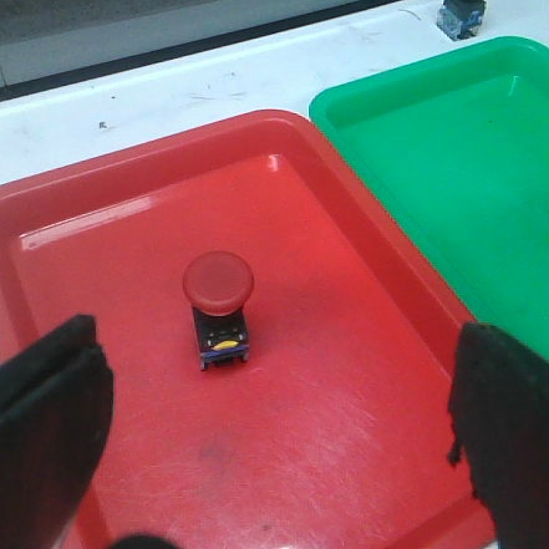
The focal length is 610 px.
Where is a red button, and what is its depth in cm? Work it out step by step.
Position in the image: (218, 280)
Edge pixels: (188, 298), (249, 267)
Apparent span = √((249 - 188)² + (298 - 267)²) = 68 px
True span ≈ 3.6 cm
Distance from the camera = focal length × true span / apparent span = 610 × 3.6 / 68 = 32.3 cm
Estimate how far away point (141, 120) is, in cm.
51.2
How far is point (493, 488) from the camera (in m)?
0.096
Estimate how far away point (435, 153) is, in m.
0.514
